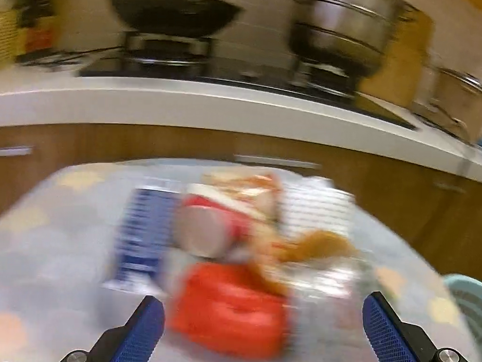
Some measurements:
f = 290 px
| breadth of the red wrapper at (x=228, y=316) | 87 millimeters. |
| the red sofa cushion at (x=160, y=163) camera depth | Not in view. |
